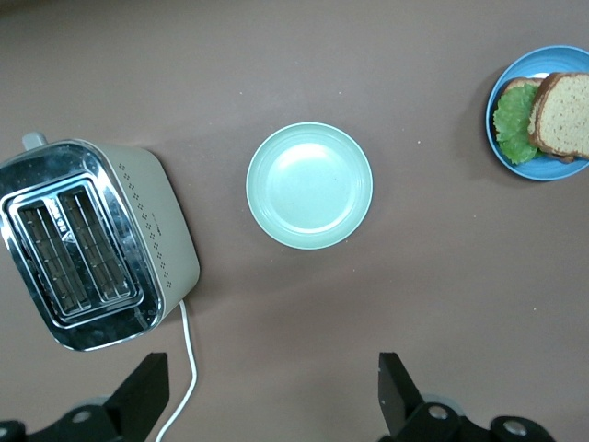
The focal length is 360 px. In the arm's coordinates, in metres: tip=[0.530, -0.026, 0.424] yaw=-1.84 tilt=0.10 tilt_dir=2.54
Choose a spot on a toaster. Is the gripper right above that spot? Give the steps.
Toaster: at (97, 235)
Where the gripper would land: (299, 216)
Gap right in the picture ≈ -0.241 m
Gap up in the picture ≈ 0.007 m (measured in the arm's xy plane; from this camera angle, the point appears below the landing spot)
Picture right, in the arm's axes = (cos(yaw), sin(yaw)) = (cos(-1.84), sin(-1.84)) = (-0.266, -0.964)
Picture up, in the arm's axes = (-sin(yaw), cos(yaw)) = (0.964, -0.266)
Move = gap right × picture right + gap up × picture up = -0.241 × (-0.266, -0.964) + 0.007 × (0.964, -0.266) = (0.071, 0.230) m
New position = tip + move = (0.530, -0.026) + (0.071, 0.230) = (0.601, 0.204) m
Length of the move = √(0.071² + 0.230²) = 0.241 m
Lined up (within 0.02 m)? 0.241 ≥ 0.02, so no
